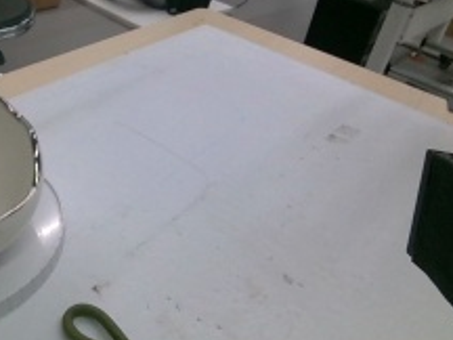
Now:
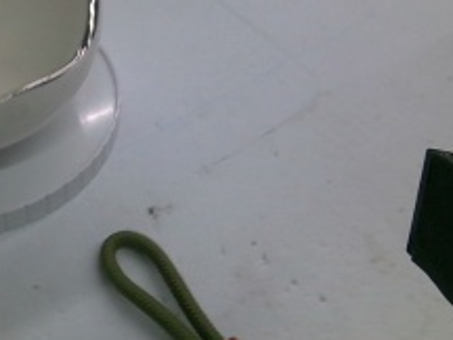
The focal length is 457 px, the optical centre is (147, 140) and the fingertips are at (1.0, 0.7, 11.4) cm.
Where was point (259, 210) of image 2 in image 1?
[170, 275]
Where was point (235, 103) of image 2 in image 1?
[148, 203]
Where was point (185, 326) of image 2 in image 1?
out of view
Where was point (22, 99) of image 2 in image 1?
out of view
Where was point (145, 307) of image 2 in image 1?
out of view
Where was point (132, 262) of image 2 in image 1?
[84, 325]
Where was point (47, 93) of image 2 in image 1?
[14, 219]
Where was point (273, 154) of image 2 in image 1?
[178, 234]
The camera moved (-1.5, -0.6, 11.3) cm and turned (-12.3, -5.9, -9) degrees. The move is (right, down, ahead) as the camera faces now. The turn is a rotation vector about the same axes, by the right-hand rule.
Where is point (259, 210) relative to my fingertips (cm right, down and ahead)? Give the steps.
In image 1: (170, 275)
Lens distortion: small
Without the rotation = (170, 275) rotated by (12.3, 5.9, 9) degrees = (202, 180)
Shift in x = 202 - 259 = -57 px
Pixels from centre = 202 - 147 = 55 px
Depth = (focal length * move right - pixels from centre * move ahead) / shift = (457 * (-1.5) - 55 * 11.3) / (-57) = (-685.5 - 621.5) / (-57) = -1307 / (-57) = 22.9 cm
Right of the camera = (x - centre x) * depth / focal length = (259 - 147) * 22.9 / 457 = 5.6 cm
Down from the camera = (y - centre y) * depth / focal length = (210 - 140) * 22.9 / 457 = 3.5 cm
Offset = (right, down, depth) - fingertips = (5.6, 3.5, 22.9) - (1.0, 0.7, 11.4) = (4.6, 2.8, 11.5) cm
If I closed now, would that point be between the fingertips? no
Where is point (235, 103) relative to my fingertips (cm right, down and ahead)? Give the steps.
In image 1: (148, 203)
Lens distortion: small
Without the rotation = (148, 203) rotated by (12.3, 5.9, 9) degrees = (193, 108)
Shift in x = 193 - 235 = -42 px
Pixels from centre = 193 - 147 = 46 px
Depth = (focal length * move right - pixels from centre * move ahead) / shift = (457 * (-1.5) - 46 * 11.3) / (-42) = (-685.5 - 519.8) / (-42) = -1205.3 / (-42) = 28.7 cm
Right of the camera = (x - centre x) * depth / focal length = (235 - 147) * 28.7 / 457 = 5.5 cm
Down from the camera = (y - centre y) * depth / focal length = (103 - 140) * 28.7 / 457 = -2.3 cm
Offset = (right, down, depth) - fingertips = (5.5, -2.3, 28.7) - (1.0, 0.7, 11.4) = (4.5, -3.0, 17.3) cm
If I closed now, would that point be between the fingertips? no
